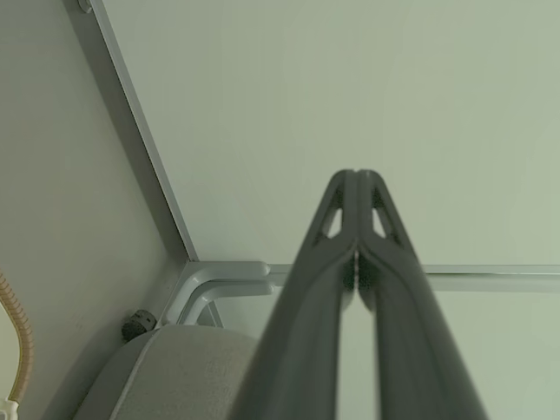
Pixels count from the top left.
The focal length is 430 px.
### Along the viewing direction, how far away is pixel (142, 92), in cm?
73.5

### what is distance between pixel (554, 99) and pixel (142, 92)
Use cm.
64.8

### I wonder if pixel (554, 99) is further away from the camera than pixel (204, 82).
No.

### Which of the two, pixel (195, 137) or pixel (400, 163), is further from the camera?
pixel (195, 137)

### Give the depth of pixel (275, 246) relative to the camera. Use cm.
83.7

